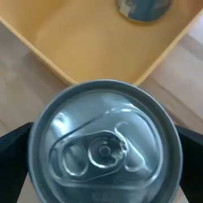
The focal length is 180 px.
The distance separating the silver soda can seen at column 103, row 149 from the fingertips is 28 millimeters.
